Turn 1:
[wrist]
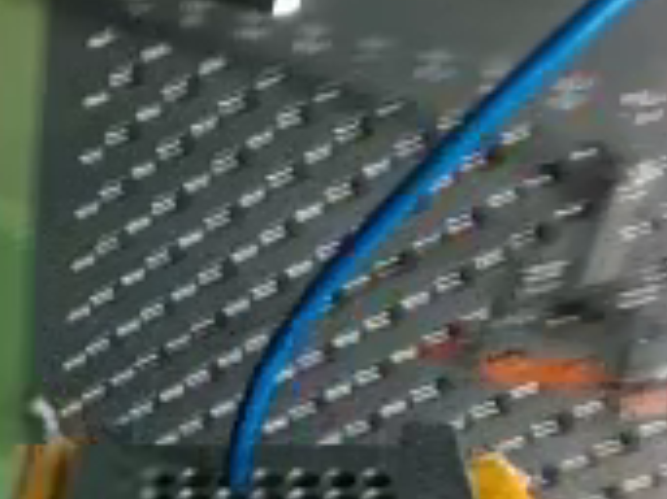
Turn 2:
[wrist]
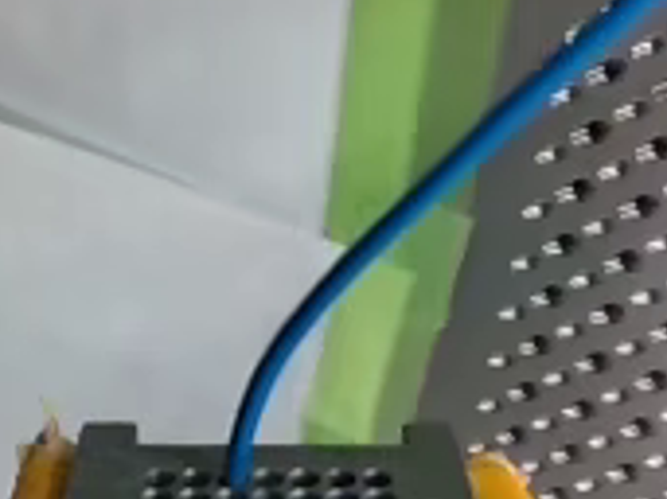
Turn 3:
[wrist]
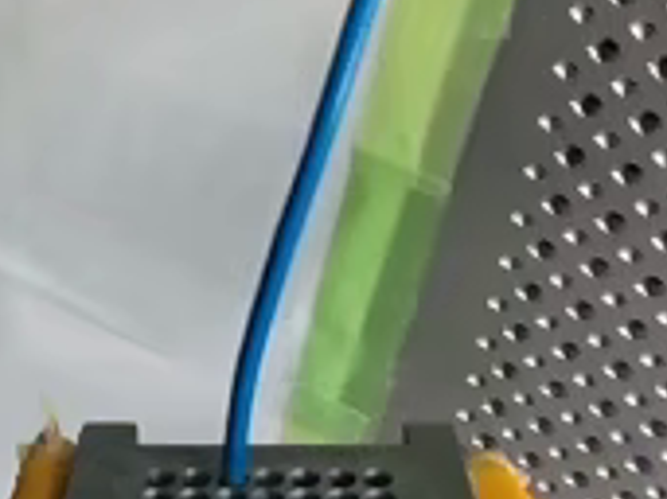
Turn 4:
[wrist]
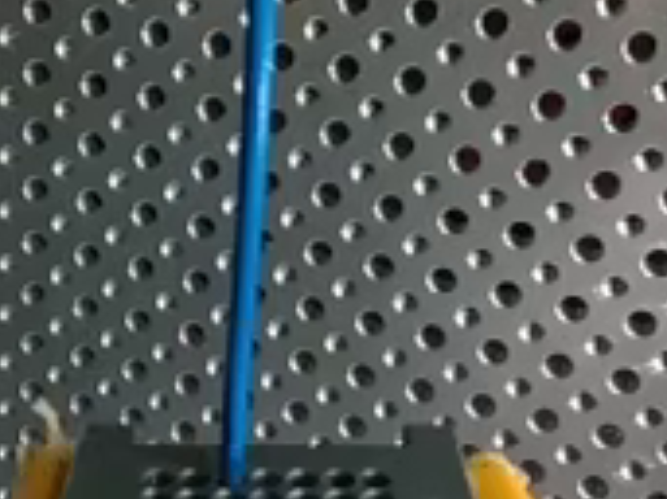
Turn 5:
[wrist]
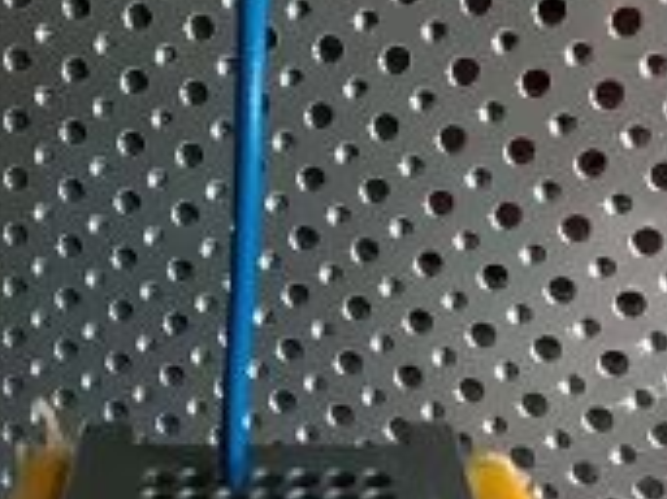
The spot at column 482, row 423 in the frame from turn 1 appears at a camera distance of 38.8 cm.
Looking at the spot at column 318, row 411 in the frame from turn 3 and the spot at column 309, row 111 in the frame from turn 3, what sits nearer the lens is the spot at column 309, row 111 in the frame from turn 3.
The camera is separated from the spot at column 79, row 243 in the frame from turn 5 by 39.4 cm.
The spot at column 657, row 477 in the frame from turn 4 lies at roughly 37.8 cm from the camera.
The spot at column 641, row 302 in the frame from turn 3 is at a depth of 43.4 cm.
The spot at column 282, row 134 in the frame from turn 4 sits 36.5 cm from the camera.
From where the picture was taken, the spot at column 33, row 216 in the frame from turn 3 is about 57.8 cm away.
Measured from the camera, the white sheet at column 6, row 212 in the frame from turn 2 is 48.4 cm away.
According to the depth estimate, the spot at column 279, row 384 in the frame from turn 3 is 53.4 cm from the camera.
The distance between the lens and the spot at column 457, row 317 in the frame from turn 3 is 47.3 cm.
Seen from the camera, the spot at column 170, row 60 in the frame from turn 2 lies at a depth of 42.2 cm.
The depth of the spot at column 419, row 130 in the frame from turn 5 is 35.3 cm.
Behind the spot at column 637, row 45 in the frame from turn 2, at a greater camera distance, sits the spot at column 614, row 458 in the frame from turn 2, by 6.0 cm.
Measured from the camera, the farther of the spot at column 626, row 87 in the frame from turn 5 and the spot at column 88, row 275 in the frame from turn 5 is the spot at column 88, row 275 in the frame from turn 5.
